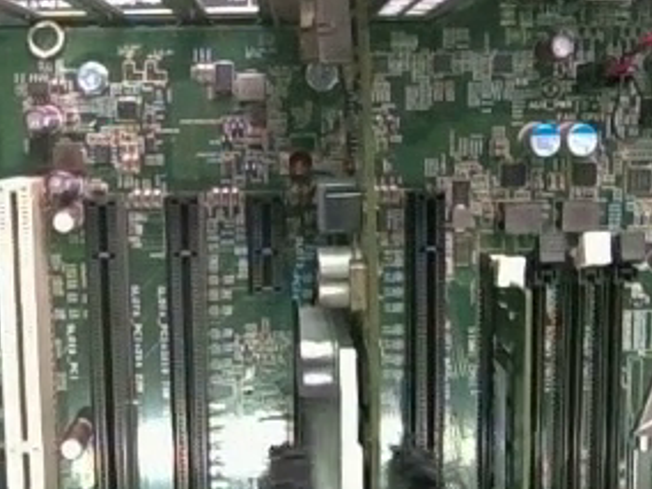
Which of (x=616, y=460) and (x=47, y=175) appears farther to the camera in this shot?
(x=616, y=460)

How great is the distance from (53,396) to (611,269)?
147 millimetres

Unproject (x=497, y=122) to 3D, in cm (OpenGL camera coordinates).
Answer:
(4.4, 3.2, -23.4)

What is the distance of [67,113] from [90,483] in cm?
9.6

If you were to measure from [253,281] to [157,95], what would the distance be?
53 mm

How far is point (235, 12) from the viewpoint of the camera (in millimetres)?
213

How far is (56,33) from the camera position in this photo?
0.732ft

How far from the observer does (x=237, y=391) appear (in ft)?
0.78

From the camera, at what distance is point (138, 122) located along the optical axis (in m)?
0.23

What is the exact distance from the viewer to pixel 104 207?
22.6 cm

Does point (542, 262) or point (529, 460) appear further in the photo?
point (529, 460)

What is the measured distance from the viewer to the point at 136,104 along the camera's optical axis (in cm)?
22.7

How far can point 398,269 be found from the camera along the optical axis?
235mm

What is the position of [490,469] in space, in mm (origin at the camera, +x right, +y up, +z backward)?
(44, -60, -245)

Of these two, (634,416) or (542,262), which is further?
(634,416)

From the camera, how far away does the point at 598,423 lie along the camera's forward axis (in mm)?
243

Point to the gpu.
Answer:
[345,402]

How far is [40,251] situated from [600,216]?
0.468 ft
